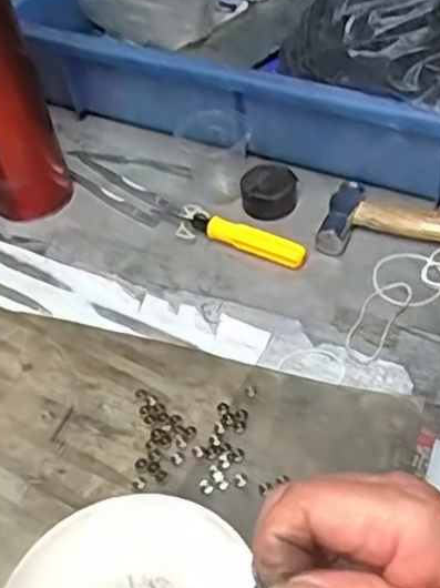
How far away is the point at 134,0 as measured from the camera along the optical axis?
2.041 ft

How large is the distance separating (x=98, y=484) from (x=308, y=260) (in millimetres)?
198

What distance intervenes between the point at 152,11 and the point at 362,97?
9.70 inches

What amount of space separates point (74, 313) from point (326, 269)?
6.45 inches

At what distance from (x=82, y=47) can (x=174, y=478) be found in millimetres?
333

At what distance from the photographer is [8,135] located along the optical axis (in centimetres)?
49.5

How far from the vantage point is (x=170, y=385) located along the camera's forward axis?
425 mm

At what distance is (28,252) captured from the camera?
20.07 inches

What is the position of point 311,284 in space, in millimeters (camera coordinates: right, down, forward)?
(59, -6, 473)

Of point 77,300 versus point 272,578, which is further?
point 77,300

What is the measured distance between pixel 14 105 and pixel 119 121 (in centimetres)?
13.6

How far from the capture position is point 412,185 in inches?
19.82

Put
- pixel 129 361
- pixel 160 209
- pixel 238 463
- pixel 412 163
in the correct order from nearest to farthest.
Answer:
pixel 238 463
pixel 129 361
pixel 412 163
pixel 160 209

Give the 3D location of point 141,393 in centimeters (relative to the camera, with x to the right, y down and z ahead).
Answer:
(-4.4, 5.6, 41.9)

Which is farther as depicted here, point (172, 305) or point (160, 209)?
point (160, 209)

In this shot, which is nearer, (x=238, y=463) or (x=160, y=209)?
(x=238, y=463)

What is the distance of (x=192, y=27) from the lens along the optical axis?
2.086 feet

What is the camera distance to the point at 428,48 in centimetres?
44.7

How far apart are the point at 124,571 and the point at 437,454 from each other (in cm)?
16.5

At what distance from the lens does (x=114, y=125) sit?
23.90 inches

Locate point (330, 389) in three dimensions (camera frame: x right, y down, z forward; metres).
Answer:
(0.062, 0.054, 0.409)

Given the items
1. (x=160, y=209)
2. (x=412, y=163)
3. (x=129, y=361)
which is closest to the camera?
(x=129, y=361)

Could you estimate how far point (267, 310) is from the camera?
46.0cm
